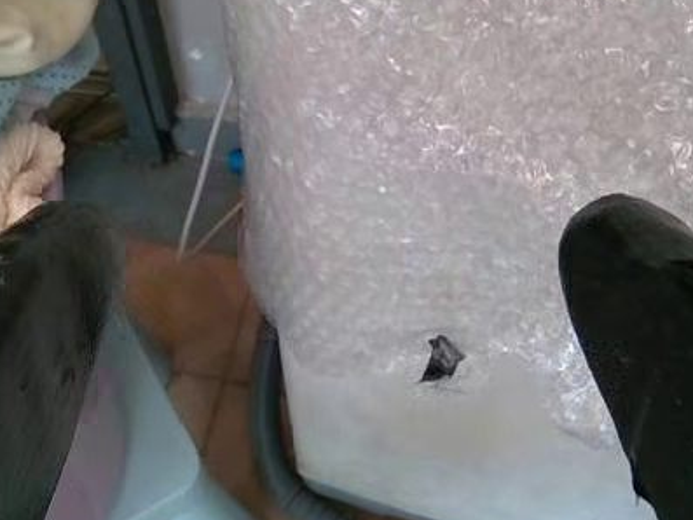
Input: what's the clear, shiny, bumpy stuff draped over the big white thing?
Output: bubble wrap
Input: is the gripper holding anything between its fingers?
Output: no, it doesn't look like it
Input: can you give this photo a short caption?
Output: gripper above a bubble-wrapped white object
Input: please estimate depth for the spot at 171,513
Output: 580 millimeters.
